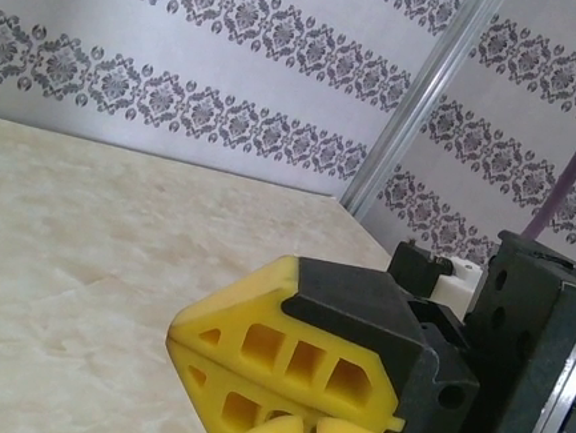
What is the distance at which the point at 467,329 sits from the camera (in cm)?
14.9

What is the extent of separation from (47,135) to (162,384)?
35.1cm

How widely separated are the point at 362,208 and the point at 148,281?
1.777ft

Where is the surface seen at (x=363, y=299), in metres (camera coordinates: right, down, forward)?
(0.019, 0.021, 0.133)

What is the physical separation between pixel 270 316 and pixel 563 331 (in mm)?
65

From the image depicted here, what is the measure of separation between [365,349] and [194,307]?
0.050m

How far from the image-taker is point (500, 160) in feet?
2.488

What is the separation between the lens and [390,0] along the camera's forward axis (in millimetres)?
741

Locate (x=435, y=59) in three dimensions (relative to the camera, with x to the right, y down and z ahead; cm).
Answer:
(23.3, -24.6, 83.6)

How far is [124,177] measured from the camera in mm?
589

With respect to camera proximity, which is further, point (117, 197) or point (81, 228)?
point (117, 197)

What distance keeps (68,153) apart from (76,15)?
5.52 inches

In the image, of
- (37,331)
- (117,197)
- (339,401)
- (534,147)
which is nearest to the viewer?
(339,401)

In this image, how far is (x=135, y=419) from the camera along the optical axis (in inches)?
12.55

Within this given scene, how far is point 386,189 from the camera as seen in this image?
90.4 centimetres

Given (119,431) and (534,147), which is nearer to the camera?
(119,431)

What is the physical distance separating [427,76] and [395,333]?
796mm

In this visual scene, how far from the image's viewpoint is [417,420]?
0.115 m

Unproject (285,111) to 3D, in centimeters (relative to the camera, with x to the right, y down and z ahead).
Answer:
(-0.3, -14.8, 76.0)

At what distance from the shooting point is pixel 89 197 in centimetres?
51.7

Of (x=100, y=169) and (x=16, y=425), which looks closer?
(x=16, y=425)

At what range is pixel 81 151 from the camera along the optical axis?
0.593 m

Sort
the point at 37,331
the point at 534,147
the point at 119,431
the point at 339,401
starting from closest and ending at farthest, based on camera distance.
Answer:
1. the point at 339,401
2. the point at 119,431
3. the point at 37,331
4. the point at 534,147
